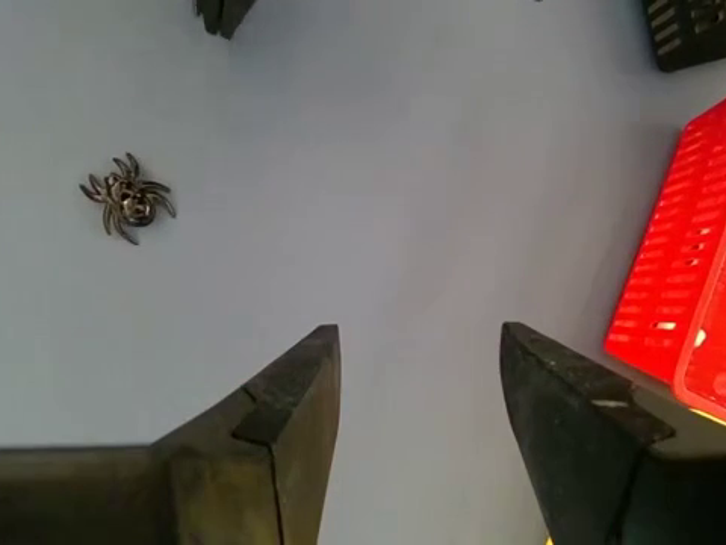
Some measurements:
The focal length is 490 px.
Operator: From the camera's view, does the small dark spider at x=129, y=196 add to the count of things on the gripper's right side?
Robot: no
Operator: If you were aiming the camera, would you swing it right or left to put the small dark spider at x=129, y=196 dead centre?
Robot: left
